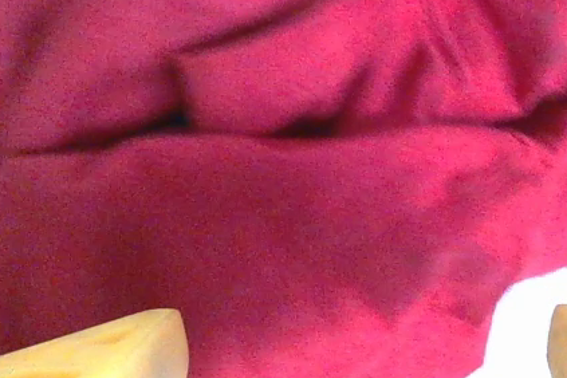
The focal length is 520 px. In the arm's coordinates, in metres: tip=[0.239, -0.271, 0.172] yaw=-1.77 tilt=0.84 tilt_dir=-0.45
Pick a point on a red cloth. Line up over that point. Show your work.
Red cloth: at (306, 125)
Where the gripper would land: (310, 331)
Gap right in the image ≈ 0.000 m
Gap up in the image ≈ 0.067 m
Image right, in the arm's axes = (cos(yaw), sin(yaw)) = (cos(-1.77), sin(-1.77)) = (-0.198, -0.980)
Image up, in the arm's axes = (-sin(yaw), cos(yaw)) = (0.980, -0.198)
Move = gap right × image right + gap up × image up = 0.000 × (-0.198, -0.980) + 0.067 × (0.980, -0.198) = (0.066, -0.013) m
New position = tip + move = (0.239, -0.271) + (0.066, -0.013) = (0.305, -0.284) m
Distance to move = √(0.066² + (-0.013)²) = 0.067 m
Already lined up (within 0.02 m)? 0.067 ≥ 0.02, so no
